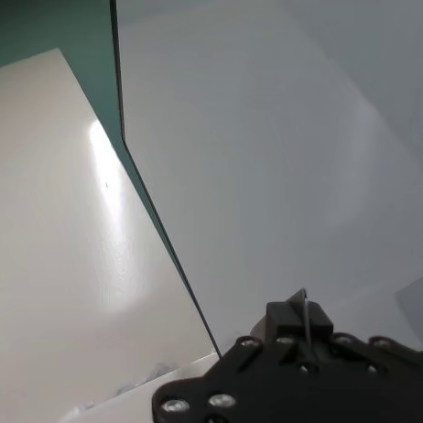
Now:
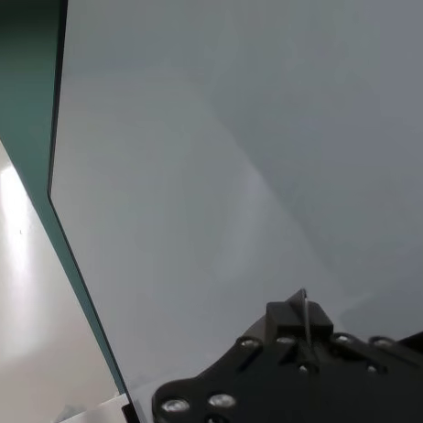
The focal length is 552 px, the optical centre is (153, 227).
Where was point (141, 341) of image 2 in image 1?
[226, 297]
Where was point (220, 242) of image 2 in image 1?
[308, 162]
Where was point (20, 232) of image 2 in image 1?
[106, 185]
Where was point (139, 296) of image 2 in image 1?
[220, 244]
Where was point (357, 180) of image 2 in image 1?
out of view
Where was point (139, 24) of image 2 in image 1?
out of view
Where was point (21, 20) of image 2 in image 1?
out of view
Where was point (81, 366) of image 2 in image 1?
[174, 322]
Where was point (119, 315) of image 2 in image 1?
[202, 267]
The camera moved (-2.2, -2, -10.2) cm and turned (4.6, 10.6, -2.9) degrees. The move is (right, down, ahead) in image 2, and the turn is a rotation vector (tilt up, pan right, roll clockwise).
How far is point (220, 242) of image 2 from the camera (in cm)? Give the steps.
Same point in image 1: (308, 162)
Lens distortion: small
With the camera's turn undone = (308, 162) rotated by (-4.6, -10.6, 2.9) degrees = (203, 213)
Parallax in y = 213 - 242 = -29 px
Pixels from centre = 213 - 227 = -14 px
Depth = (focal length · move down - pixels from centre · move ahead) / parallax = (552 · (-2) - (-14) · (-10.2)) / (-29) = (-1104 - 142.8) / (-29) = -1246.8 / (-29) = 43.0 cm
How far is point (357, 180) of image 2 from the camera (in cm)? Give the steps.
Same point in image 1: out of view, so can't triangulate
Estimated depth ≈ 27.4 cm
